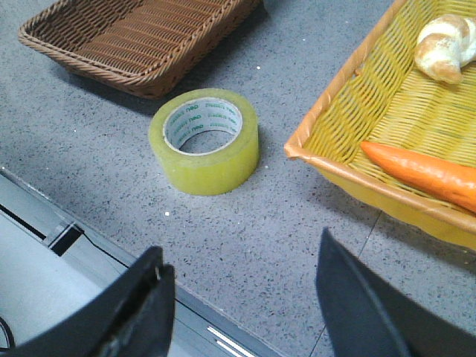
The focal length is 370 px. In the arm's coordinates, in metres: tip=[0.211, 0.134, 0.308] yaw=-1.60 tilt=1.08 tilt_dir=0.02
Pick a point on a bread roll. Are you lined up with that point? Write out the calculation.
Bread roll: pixel (445, 46)
Where the gripper would land if it went straight down: below the picture
Error right in the picture ≈ 0.209 m
Error up in the picture ≈ 0.308 m
Picture right, in the arm's axes = (cos(yaw), sin(yaw)) = (cos(-1.60), sin(-1.60)) = (-0.029, -1.000)
Picture up, in the arm's axes = (-sin(yaw), cos(yaw)) = (1.000, -0.029)
Move = error right × picture right + error up × picture up = 0.209 × (-0.029, -1.000) + 0.308 × (1.000, -0.029) = (0.302, -0.218) m
New position = tip + move = (0.211, 0.134) + (0.302, -0.218) = (0.513, -0.084) m
Length of the move = √(0.302² + (-0.218)²) = 0.372 m
Lined up (within 0.02 m)? 0.372 ≥ 0.02, so no
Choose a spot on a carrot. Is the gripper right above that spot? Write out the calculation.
Carrot: pixel (424, 170)
Where the gripper would land if it went straight down: below the picture
Error right in the picture ≈ 0.140 m
Error up in the picture ≈ 0.150 m
Picture right, in the arm's axes = (cos(yaw), sin(yaw)) = (cos(-1.60), sin(-1.60)) = (-0.029, -1.000)
Picture up, in the arm's axes = (-sin(yaw), cos(yaw)) = (1.000, -0.029)
Move = error right × picture right + error up × picture up = 0.140 × (-0.029, -1.000) + 0.150 × (1.000, -0.029) = (0.146, -0.144) m
New position = tip + move = (0.211, 0.134) + (0.146, -0.144) = (0.357, -0.010) m
Length of the move = √(0.146² + (-0.144)²) = 0.205 m
Lined up (within 0.02 m)? 0.205 ≥ 0.02, so no
